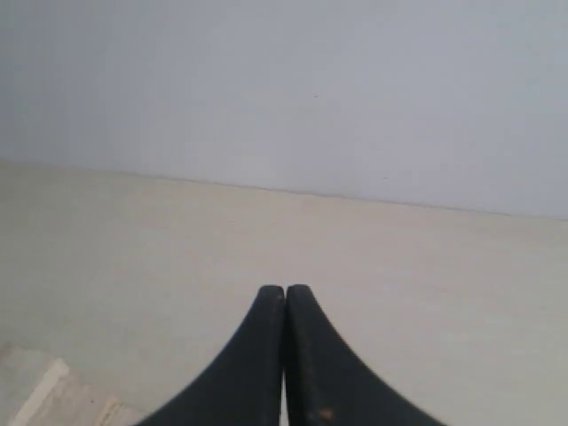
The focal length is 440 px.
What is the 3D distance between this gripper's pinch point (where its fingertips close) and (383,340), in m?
0.387

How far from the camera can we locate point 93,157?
0.752m

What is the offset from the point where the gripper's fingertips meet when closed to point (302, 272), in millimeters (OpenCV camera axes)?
(25, 67, 432)

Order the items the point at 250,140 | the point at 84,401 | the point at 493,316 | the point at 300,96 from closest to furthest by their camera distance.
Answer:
the point at 84,401 < the point at 493,316 < the point at 300,96 < the point at 250,140

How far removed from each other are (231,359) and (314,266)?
48.4cm

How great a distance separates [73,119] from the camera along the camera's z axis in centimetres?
69.8

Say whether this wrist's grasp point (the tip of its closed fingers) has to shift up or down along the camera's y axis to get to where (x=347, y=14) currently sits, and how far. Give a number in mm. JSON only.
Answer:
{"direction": "up", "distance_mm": 218}

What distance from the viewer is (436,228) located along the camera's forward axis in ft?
1.891

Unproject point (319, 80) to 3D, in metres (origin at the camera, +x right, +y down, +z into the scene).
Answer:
(0.043, -0.136, 0.518)

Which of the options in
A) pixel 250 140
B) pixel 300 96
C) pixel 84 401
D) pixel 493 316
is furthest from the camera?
pixel 250 140

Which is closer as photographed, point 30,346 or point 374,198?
point 30,346

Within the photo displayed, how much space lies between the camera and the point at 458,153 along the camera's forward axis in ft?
1.733

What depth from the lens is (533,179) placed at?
1.712ft

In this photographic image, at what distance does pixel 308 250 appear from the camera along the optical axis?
0.579m

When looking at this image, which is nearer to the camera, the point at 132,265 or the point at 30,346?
the point at 30,346

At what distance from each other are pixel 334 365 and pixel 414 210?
55.5 cm

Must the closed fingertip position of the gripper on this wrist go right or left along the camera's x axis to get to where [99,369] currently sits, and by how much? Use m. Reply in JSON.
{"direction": "left", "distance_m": 0.203}

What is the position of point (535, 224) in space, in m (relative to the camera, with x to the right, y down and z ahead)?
(0.319, 0.038, 0.557)

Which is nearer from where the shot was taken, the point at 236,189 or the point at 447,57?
the point at 447,57

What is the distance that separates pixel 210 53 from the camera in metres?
0.540

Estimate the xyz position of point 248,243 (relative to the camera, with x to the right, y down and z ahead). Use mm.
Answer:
(-47, 67, 603)

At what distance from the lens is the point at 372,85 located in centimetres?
50.0

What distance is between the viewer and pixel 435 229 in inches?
22.66

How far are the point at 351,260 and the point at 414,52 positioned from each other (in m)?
0.256

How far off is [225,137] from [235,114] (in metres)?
0.048

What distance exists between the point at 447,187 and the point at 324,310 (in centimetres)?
22.7

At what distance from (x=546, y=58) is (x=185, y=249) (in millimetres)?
477
